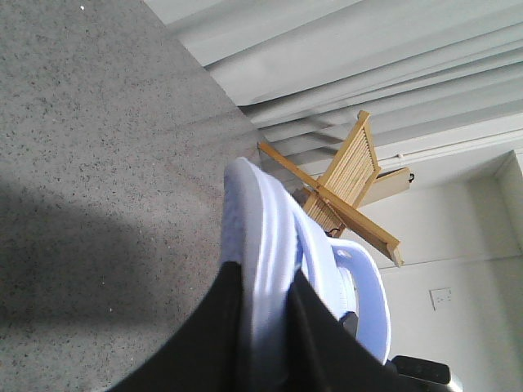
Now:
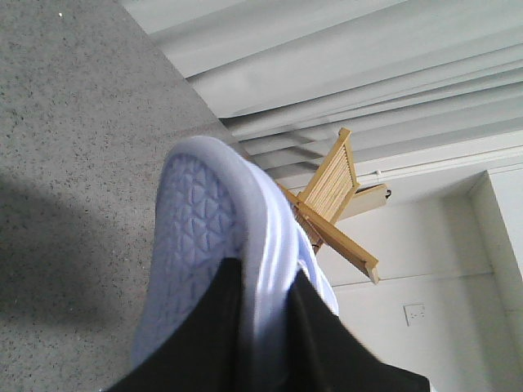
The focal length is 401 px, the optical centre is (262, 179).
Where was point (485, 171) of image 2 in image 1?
[512, 151]
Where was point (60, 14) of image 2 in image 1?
[82, 7]
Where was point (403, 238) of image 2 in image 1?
[427, 222]
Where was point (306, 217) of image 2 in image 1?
[327, 201]
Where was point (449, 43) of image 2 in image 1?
[468, 19]
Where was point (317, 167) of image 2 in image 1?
[336, 151]
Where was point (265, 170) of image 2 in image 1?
[285, 157]
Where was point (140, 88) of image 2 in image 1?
[159, 77]
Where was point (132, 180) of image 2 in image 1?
[155, 165]
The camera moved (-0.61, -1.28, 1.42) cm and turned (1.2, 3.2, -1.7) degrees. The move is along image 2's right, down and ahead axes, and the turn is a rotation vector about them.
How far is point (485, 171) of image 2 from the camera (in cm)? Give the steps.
Same point in image 1: (512, 151)
Lens distortion: small
Without the rotation = (512, 151) rotated by (-1.2, -3.2, 1.7) degrees = (482, 167)
Parallax in y = 167 - 171 = -4 px, too small to triangulate
Estimated depth ≈ 144.1 cm
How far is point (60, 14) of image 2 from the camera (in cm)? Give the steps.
Same point in image 1: (82, 7)
Lens distortion: small
Without the rotation = (82, 7) rotated by (-1.2, -3.2, 1.7) degrees = (61, 7)
Parallax in y = 7 - 14 = -7 px, too small to triangulate
Estimated depth ≈ 42.0 cm
